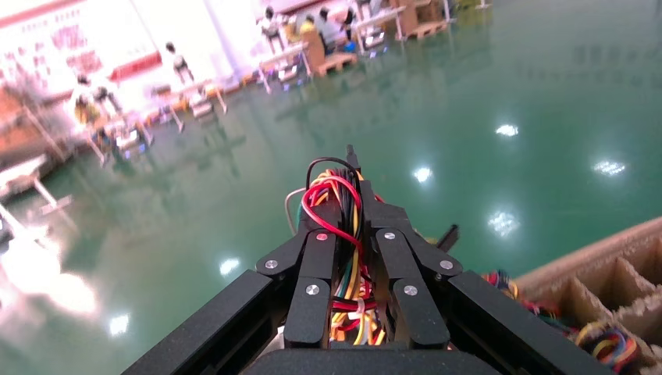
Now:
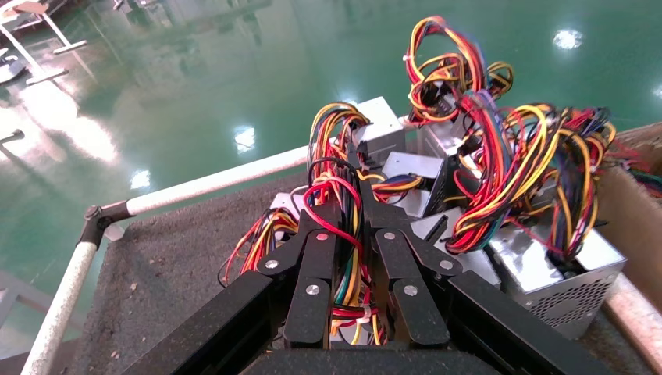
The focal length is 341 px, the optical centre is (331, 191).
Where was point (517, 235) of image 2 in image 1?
out of view
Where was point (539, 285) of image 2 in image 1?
out of view
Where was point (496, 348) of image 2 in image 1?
on the gripper
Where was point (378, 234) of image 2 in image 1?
on the gripper
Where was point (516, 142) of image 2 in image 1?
hidden
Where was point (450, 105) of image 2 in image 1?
hidden
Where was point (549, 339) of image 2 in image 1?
on the gripper
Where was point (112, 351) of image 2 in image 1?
out of view
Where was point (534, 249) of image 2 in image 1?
out of view
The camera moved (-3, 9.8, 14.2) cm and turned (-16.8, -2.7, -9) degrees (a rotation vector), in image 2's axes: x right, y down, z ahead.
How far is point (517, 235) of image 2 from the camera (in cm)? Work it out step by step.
Same point in image 1: out of view, so can't triangulate
Estimated depth ~ 30.2 cm
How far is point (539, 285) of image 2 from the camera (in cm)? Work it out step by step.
Same point in image 1: out of view, so can't triangulate
Estimated depth ~ 27.3 cm
